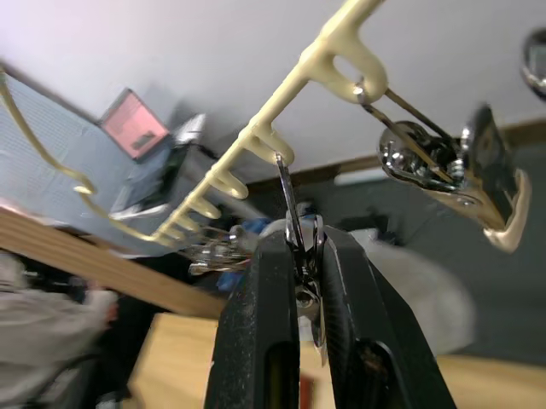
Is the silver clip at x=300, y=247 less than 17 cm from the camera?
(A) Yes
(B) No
A
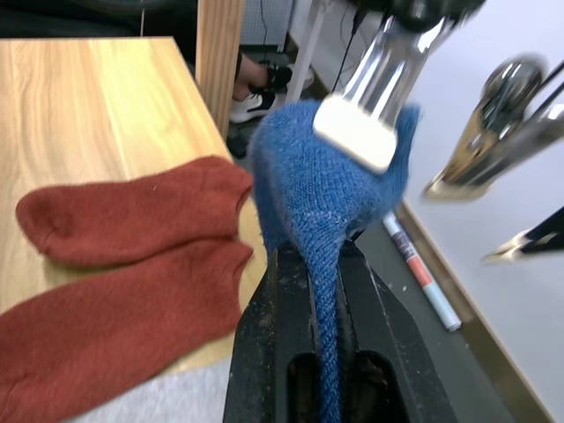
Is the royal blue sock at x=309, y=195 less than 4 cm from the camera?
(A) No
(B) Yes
A
